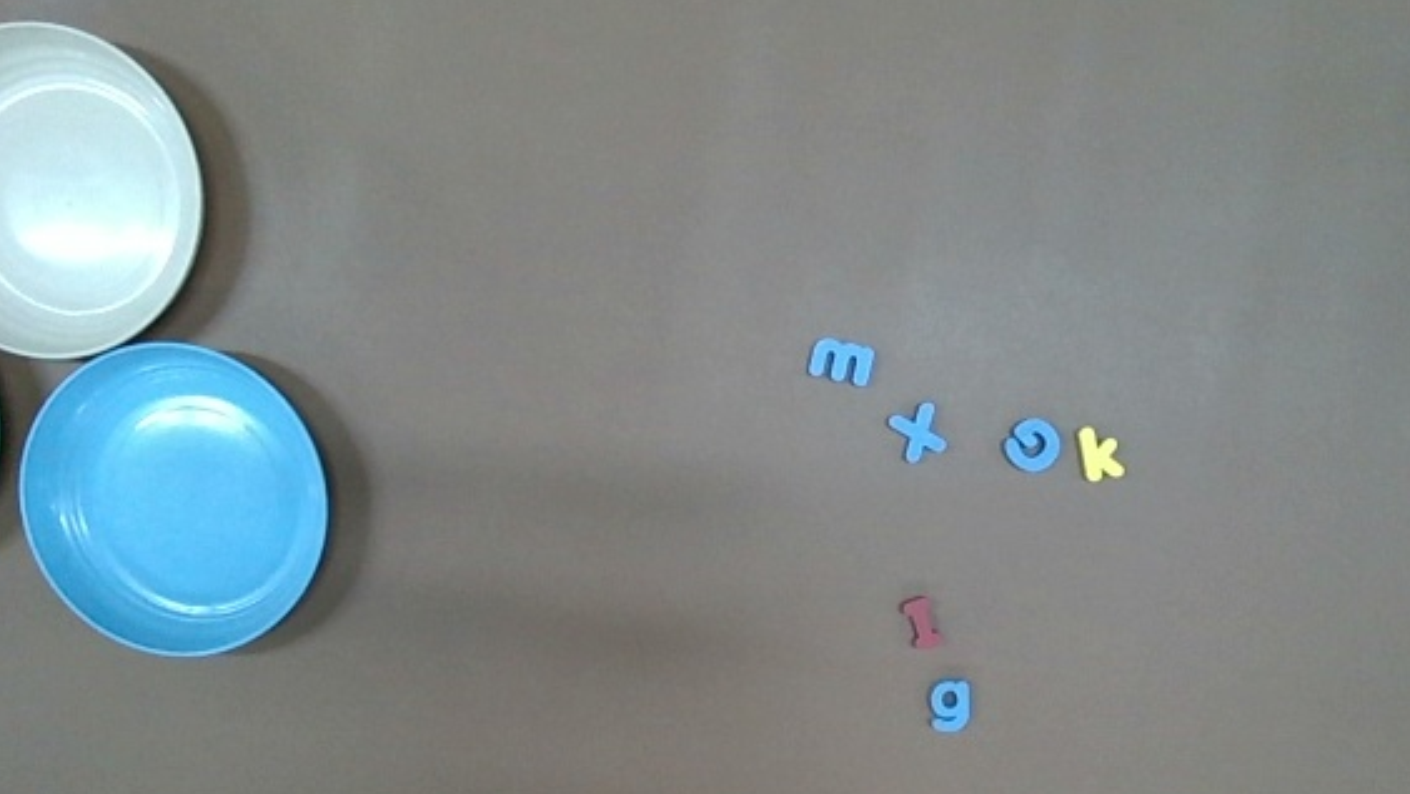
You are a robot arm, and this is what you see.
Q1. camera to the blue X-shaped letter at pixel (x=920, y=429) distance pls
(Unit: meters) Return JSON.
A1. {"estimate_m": 0.596}

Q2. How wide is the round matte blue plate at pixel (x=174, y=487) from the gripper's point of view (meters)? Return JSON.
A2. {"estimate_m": 0.197}

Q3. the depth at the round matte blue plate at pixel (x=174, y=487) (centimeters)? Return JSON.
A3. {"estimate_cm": 62.1}

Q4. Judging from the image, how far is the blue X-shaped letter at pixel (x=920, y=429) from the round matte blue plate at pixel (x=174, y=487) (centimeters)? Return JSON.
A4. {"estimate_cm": 47.9}

